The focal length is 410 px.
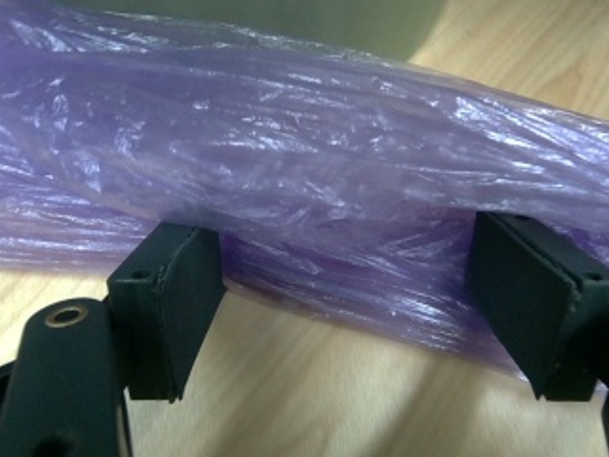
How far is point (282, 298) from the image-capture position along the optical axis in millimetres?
95

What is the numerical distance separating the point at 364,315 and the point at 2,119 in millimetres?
101

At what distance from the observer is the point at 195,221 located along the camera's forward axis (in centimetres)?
9.5

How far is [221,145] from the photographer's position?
0.102 m

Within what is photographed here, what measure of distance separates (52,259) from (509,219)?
0.103 meters

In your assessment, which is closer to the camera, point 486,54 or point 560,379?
point 560,379

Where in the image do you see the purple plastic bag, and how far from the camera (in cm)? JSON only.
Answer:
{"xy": [311, 172], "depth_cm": 9.9}

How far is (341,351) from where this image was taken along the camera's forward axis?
0.327 feet

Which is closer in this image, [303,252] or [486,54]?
[303,252]

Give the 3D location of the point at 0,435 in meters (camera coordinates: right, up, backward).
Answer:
(-0.034, -0.023, -0.047)

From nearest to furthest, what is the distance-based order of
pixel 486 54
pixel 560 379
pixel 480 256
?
pixel 560 379
pixel 480 256
pixel 486 54

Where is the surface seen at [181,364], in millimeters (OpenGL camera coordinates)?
(-22, -24, -74)

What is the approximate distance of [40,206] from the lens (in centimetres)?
9.8

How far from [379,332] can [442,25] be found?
0.408ft

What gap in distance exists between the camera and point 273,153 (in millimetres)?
101

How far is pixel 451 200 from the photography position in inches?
3.82

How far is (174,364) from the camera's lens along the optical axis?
0.232ft

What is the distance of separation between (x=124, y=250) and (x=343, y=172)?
5.4 centimetres
